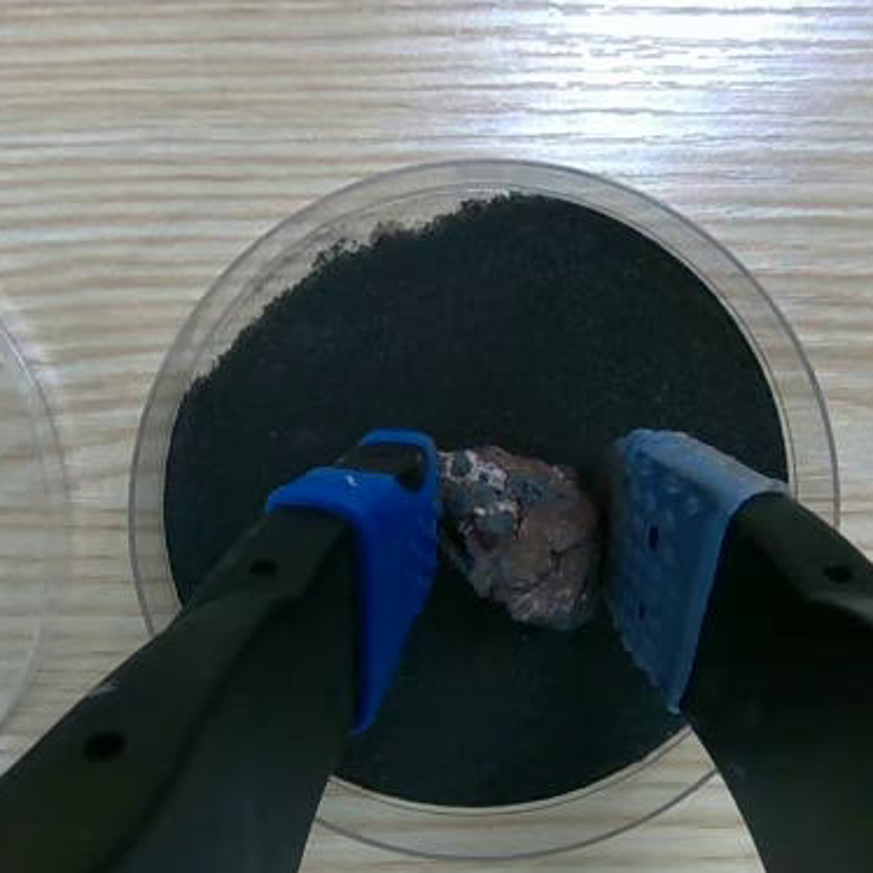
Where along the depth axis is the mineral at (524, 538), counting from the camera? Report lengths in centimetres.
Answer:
13.9
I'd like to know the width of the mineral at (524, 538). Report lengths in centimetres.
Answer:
2.4
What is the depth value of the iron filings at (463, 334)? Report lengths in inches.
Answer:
4.9
